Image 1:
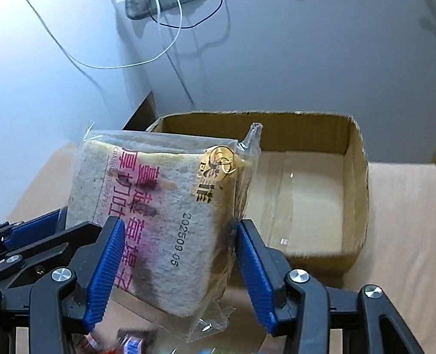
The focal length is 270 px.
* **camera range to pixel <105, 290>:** 8.2 centimeters
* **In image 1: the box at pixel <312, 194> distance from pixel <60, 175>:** 41.9 centimeters
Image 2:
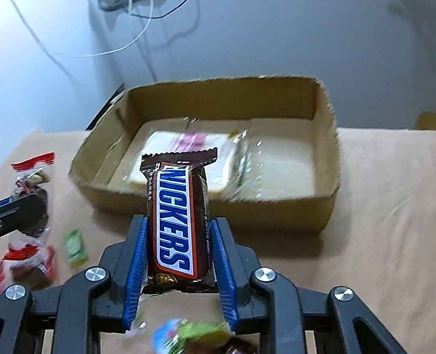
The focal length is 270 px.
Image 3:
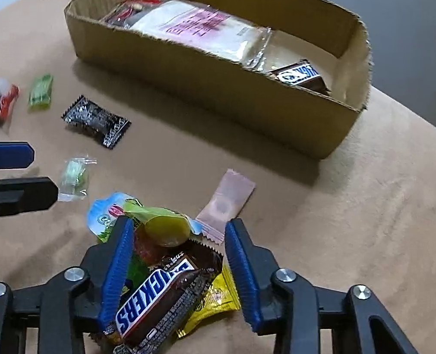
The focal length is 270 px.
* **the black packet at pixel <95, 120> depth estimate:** 18.2 centimeters
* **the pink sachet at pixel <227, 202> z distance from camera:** 17.2 centimeters
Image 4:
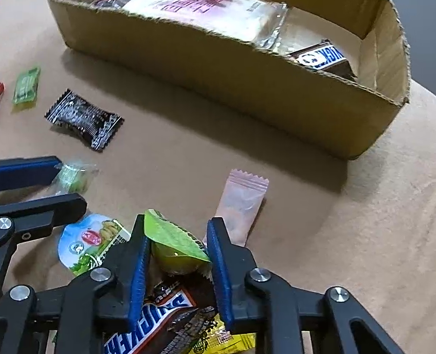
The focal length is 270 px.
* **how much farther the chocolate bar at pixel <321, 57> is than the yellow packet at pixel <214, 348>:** 6.2 centimeters
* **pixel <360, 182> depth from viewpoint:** 15.8 centimeters
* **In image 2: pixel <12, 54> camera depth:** 38.8 centimeters
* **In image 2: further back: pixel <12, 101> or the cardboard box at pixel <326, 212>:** pixel <12, 101>
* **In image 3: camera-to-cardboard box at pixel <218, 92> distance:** 18.0 centimeters
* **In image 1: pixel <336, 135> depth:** 30.0 centimeters
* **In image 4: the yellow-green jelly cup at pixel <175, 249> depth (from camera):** 9.7 centimeters
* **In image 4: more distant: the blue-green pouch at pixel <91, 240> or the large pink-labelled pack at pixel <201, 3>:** the large pink-labelled pack
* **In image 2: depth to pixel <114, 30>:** 64.8 centimeters
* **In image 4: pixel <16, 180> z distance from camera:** 12.0 centimeters
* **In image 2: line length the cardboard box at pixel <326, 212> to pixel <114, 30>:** 74.4 centimeters
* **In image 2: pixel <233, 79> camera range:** 30.5 centimeters
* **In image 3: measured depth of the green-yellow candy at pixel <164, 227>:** 13.4 centimeters
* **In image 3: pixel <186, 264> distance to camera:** 14.0 centimeters
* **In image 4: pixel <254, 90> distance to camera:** 14.1 centimeters
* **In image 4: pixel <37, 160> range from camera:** 12.8 centimeters
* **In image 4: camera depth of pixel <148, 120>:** 16.5 centimeters
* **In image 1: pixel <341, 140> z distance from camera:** 30.2 centimeters
